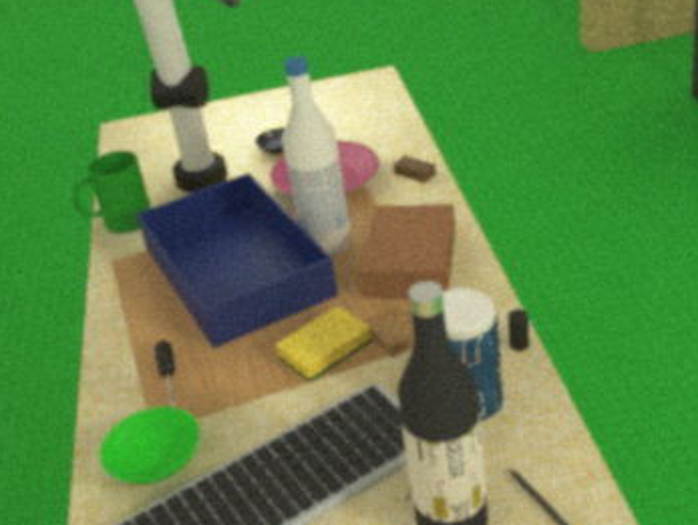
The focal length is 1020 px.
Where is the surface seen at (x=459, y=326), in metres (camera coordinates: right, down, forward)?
(0.120, 0.070, 1.120)

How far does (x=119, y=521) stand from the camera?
3.704 feet

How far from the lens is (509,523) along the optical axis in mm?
1077

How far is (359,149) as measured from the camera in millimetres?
1721

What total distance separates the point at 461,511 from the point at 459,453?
80 mm

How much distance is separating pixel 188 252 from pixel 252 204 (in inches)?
5.68

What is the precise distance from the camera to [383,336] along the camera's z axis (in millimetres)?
1314

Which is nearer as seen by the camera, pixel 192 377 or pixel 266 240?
pixel 192 377

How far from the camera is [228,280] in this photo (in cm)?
148.9

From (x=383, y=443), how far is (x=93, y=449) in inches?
14.08

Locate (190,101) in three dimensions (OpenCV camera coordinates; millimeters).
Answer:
(-255, -258, 1618)

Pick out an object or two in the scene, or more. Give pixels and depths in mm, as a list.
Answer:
- sponge (324, 342): 1310 mm
- box (407, 248): 1418 mm
- bin (236, 258): 1533 mm
- bottle (441, 429): 965 mm

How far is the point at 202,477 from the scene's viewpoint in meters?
1.166

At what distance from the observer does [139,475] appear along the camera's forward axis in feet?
3.920

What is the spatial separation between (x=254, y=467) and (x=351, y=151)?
27.98 inches

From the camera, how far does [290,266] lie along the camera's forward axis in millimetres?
1497
